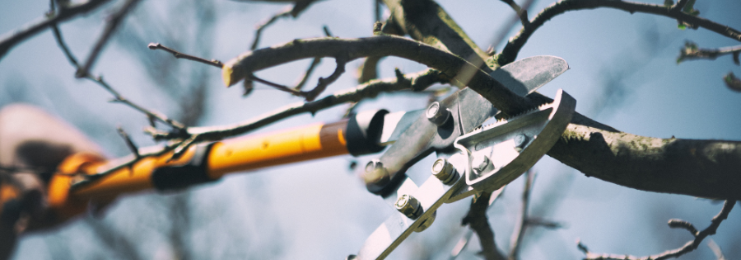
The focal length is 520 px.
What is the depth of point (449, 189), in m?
0.36
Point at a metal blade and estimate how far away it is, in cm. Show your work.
Pixel: (505, 75)
Endpoints: (380, 136), (565, 60)
Size in pixels = √((565 - 380)² + (136 - 60)²) = 200 px
True size ≈ 13.4 cm
Distance = focal length · true size / size in pixels = 520 · 13.4 / 200 = 34.8 cm
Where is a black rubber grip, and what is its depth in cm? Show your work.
Pixel: (184, 172)
Endpoints: (155, 186), (207, 161)
Size in pixels = √((207 - 155)² + (186 - 161)²) = 58 px
True size ≈ 6.2 cm
Distance = focal length · true size / size in pixels = 520 · 6.2 / 58 = 55.6 cm
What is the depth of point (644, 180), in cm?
32.1
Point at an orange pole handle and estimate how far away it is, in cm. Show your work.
Pixel: (184, 169)
Endpoints: (48, 191), (342, 137)
Size in pixels = √((342 - 48)² + (191 - 137)²) = 299 px
True size ≈ 31.3 cm
Distance = focal length · true size / size in pixels = 520 · 31.3 / 299 = 54.4 cm
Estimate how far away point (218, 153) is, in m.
0.53
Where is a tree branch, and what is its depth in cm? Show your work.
Pixel: (110, 89)
Endpoints: (53, 30), (181, 130)
Size in pixels = √((181 - 53)² + (130 - 30)²) = 162 px
True size ≈ 16.2 cm
Distance = focal length · true size / size in pixels = 520 · 16.2 / 162 = 52.0 cm
